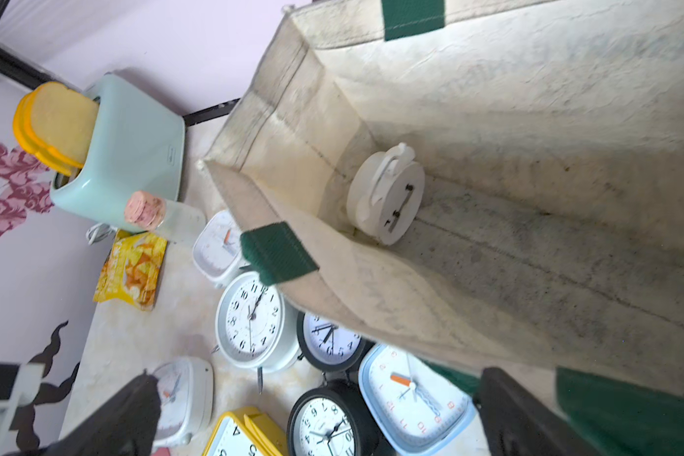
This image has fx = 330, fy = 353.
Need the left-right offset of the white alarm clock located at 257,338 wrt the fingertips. 3.0in to the left, roughly.
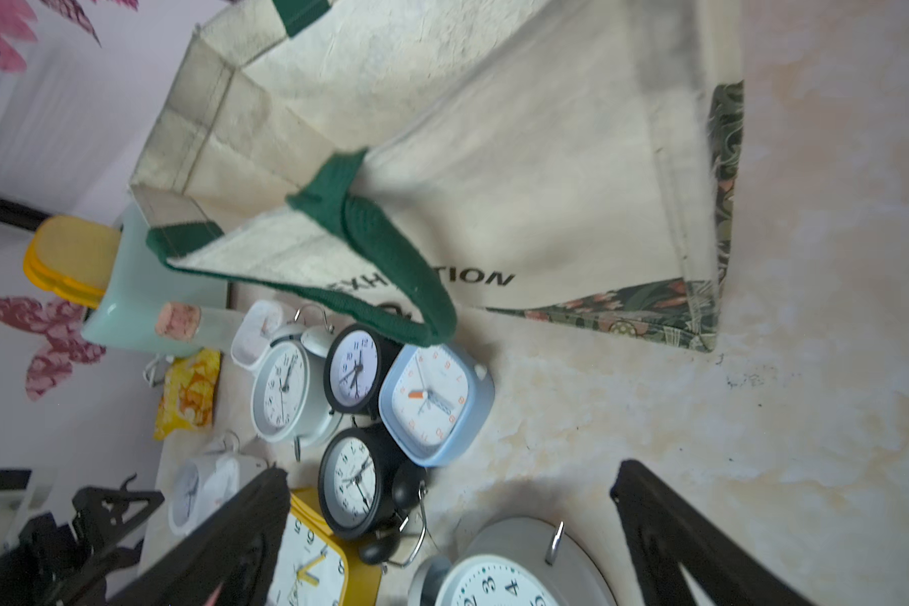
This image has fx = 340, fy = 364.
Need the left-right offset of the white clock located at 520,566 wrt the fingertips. 1.6in to the right, roughly.
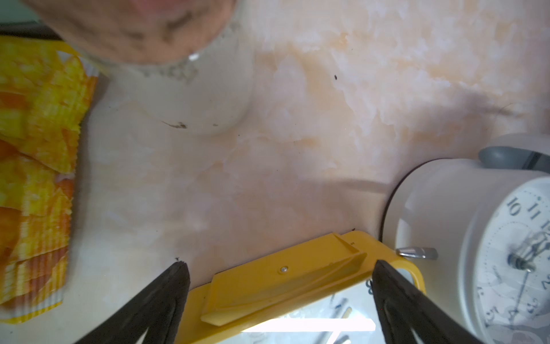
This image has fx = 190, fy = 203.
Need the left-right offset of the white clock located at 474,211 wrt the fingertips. 4.3in to the right, roughly.
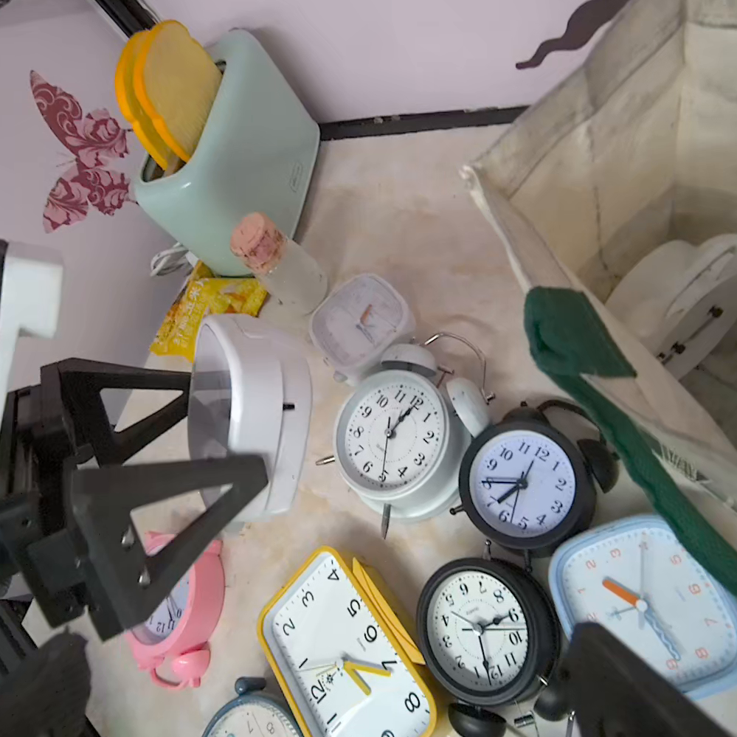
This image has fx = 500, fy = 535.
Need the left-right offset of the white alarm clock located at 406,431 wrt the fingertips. 2.4in to the right, roughly.
